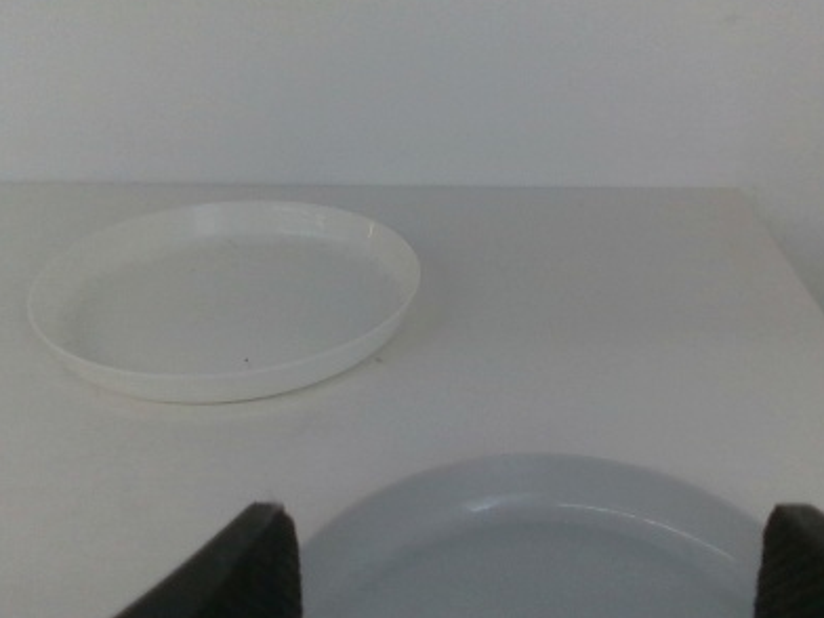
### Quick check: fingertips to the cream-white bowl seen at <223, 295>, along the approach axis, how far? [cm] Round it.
Around 37 cm.

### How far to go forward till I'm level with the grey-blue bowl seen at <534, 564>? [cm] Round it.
Around 18 cm.

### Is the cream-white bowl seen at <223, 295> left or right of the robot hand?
Left.

